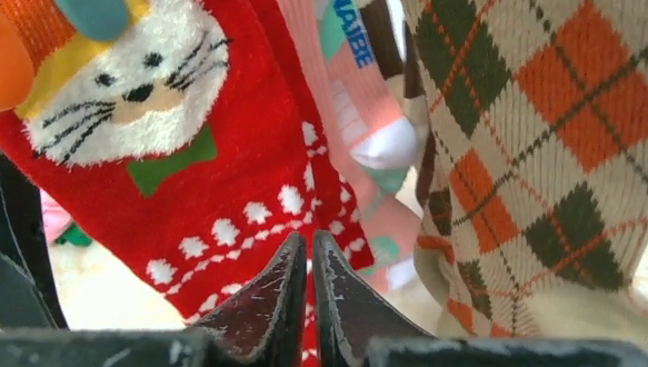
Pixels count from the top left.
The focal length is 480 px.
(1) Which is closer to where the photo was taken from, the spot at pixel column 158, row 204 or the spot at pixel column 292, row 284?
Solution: spot at pixel column 292, row 284
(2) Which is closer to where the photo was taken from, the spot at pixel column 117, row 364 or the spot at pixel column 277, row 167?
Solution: spot at pixel column 117, row 364
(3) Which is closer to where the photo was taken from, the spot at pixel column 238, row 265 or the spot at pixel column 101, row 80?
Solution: spot at pixel column 101, row 80
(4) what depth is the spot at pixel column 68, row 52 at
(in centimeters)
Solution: 12.4
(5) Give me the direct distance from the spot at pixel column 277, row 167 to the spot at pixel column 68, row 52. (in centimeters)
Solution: 7.7
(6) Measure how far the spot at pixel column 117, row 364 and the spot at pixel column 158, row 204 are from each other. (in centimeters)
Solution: 13.9
